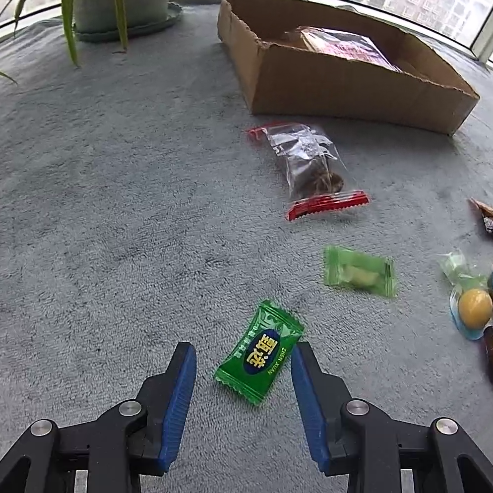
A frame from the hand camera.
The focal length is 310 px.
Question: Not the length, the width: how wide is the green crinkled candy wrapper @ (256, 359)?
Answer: 0.9 in.

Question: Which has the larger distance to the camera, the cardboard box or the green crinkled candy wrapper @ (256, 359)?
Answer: The cardboard box.

